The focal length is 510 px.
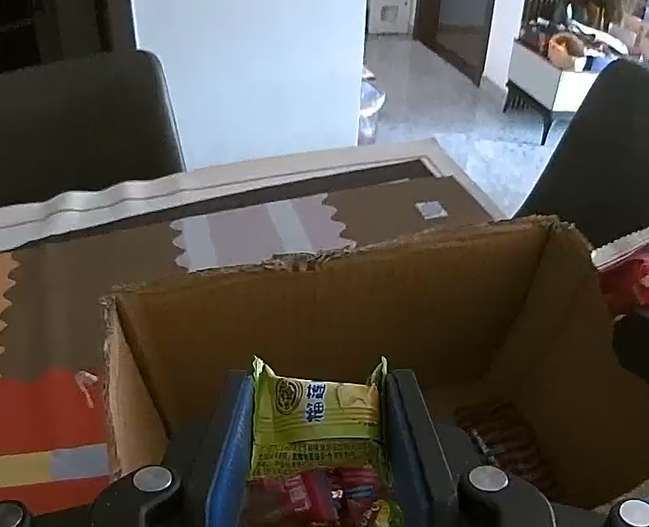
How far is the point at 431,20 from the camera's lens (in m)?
3.221

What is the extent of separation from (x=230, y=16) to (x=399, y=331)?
111.5cm

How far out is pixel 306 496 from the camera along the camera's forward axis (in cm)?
25.8

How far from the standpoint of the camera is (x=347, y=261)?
8.99 inches

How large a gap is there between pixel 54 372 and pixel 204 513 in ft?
1.106

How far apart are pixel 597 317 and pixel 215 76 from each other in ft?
3.938

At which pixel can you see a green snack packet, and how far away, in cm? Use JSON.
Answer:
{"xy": [315, 422], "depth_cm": 11.3}

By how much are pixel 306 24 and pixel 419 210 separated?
907mm

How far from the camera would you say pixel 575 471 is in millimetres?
266

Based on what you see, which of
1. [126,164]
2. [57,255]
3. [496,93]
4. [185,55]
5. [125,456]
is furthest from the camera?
[496,93]

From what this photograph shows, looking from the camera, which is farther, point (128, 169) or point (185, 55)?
point (185, 55)

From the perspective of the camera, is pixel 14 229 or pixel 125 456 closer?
pixel 125 456

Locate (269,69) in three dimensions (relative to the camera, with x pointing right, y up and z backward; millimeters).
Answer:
(-144, 515, -1266)

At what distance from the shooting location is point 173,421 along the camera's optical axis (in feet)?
0.897

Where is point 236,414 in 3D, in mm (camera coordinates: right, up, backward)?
(-18, -31, -98)

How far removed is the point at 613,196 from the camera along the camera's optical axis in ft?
2.153

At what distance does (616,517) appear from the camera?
2.56 inches

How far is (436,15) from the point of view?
3194mm

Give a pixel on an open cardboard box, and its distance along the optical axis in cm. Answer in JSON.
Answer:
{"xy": [489, 297], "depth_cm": 27.9}
